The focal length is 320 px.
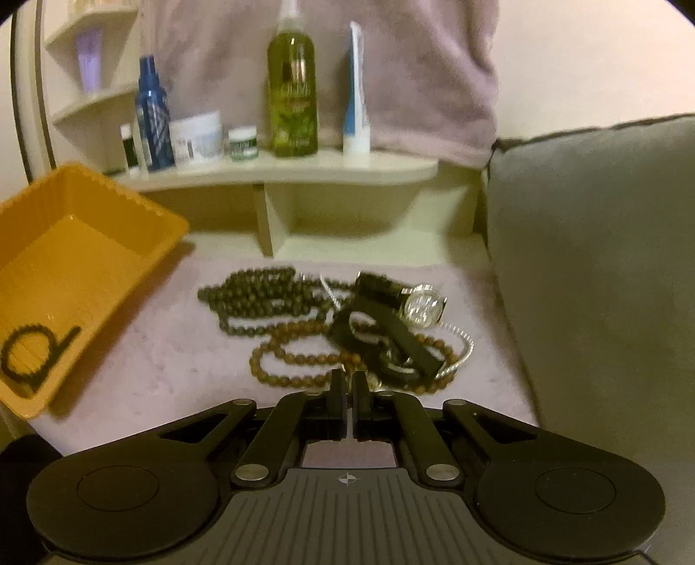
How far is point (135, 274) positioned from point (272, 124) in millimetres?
200

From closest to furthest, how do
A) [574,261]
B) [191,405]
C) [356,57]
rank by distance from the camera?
[574,261], [191,405], [356,57]

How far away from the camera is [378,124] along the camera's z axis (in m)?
0.303

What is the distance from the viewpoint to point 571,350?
0.154 metres

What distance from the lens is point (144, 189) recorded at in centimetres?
31.0

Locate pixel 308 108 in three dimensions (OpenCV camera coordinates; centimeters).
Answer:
(-3.3, -18.6, 27.4)

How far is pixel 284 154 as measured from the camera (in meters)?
0.301

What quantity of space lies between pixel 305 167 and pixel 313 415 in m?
0.248

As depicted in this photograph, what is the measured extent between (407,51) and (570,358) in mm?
308

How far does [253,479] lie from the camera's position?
0.052m

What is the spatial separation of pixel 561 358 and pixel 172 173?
1.323 feet

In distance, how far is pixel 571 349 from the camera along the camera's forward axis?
6.09 inches

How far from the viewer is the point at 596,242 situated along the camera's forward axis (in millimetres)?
142

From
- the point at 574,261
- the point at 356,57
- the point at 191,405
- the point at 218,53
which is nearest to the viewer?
the point at 574,261

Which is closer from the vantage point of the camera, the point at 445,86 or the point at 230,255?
the point at 445,86

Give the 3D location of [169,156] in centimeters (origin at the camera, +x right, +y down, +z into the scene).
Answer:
(-21.3, -17.4, 32.7)

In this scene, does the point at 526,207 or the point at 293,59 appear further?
the point at 293,59

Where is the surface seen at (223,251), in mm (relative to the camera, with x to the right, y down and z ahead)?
(-139, -54, 357)

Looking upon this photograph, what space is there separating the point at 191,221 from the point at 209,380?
0.989ft

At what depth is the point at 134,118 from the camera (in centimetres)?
34.0

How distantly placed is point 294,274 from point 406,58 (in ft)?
0.820

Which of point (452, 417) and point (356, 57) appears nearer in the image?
point (452, 417)

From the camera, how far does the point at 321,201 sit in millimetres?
388
